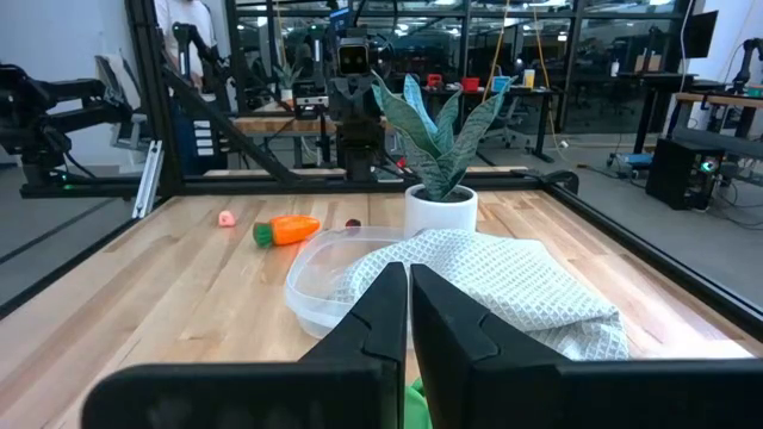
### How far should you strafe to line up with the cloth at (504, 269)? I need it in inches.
4.3 inches to the right

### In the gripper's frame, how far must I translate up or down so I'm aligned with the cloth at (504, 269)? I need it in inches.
5.0 inches down

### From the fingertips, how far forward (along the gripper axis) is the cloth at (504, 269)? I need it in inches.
9.2 inches

